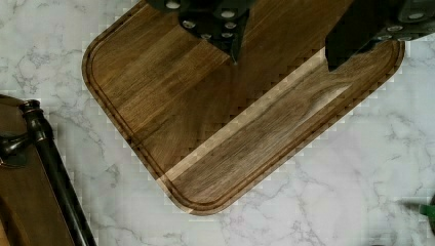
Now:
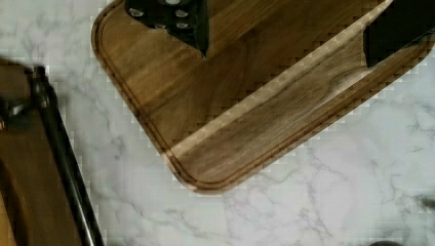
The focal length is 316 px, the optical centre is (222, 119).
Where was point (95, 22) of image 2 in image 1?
[86, 53]
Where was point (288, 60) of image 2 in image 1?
[272, 81]
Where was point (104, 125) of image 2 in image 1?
[98, 154]
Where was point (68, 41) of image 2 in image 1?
[58, 75]
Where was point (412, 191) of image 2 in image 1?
[395, 196]
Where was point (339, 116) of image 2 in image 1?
[319, 132]
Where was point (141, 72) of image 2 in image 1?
[132, 100]
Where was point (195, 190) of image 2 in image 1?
[191, 212]
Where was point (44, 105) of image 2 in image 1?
[40, 138]
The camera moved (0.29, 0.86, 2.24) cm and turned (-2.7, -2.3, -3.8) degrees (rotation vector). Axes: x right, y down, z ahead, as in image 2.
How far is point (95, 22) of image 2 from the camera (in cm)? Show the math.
In image 1: (86, 53)
Lens distortion: small
Without the rotation = (86, 53) rotated by (2.7, 2.3, 3.8) degrees = (104, 30)
Parallax in x = 104 − 95 = 9 px, too small to triangulate
Estimated depth ≈ 47.1 cm
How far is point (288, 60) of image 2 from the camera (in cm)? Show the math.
In image 1: (272, 81)
Lens distortion: small
Without the rotation = (272, 81) rotated by (2.7, 2.3, 3.8) degrees = (288, 69)
Parallax in y = 69 − 60 = 9 px, too small to triangulate
Estimated depth ≈ 41.0 cm
